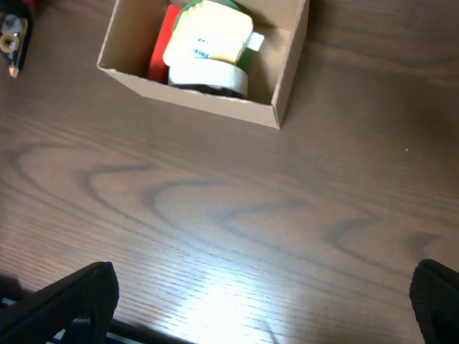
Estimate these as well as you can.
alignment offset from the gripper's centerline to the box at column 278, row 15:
right by 2cm, up by 9cm
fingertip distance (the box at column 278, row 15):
36cm
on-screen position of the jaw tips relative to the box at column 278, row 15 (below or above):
below
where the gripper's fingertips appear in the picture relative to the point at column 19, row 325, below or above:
above
